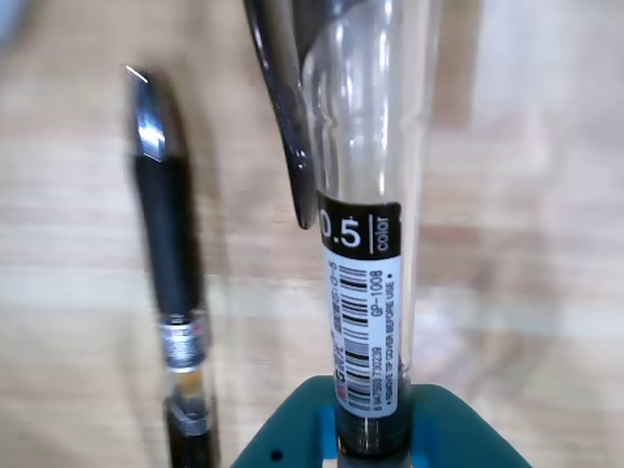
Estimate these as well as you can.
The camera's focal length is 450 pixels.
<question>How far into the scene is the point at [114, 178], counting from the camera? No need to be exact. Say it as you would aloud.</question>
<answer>fourteen centimetres</answer>
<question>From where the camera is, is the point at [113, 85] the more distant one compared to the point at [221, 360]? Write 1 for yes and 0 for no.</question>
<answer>0</answer>
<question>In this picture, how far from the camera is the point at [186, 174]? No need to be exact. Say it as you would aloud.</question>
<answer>fourteen centimetres</answer>
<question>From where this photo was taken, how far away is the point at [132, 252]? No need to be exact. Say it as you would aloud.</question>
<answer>fifteen centimetres</answer>
